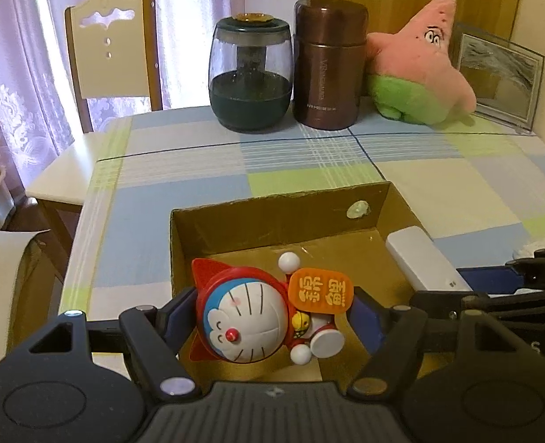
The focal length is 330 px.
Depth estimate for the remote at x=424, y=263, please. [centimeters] About 19.6 centimeters
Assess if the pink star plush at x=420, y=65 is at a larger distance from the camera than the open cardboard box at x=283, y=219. Yes
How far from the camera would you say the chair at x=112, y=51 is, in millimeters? About 905 millimeters
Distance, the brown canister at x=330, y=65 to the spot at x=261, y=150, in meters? About 0.158 meters
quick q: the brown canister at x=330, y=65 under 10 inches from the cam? No
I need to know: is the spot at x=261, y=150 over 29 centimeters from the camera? Yes
